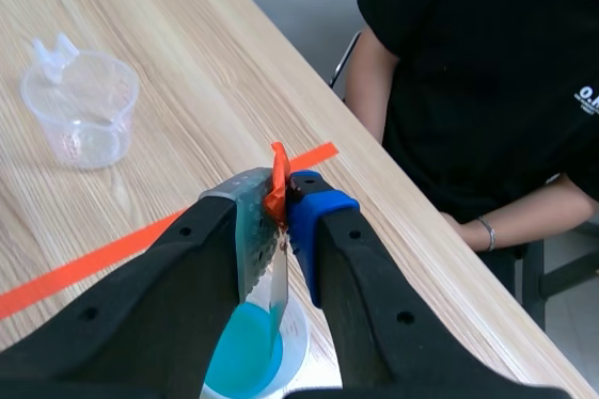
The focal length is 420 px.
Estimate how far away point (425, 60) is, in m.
0.67
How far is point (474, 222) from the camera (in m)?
0.70
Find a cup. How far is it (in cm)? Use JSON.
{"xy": [79, 93], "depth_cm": 42.3}
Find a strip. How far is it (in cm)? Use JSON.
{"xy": [49, 284], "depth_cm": 35.6}
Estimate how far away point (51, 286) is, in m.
0.35
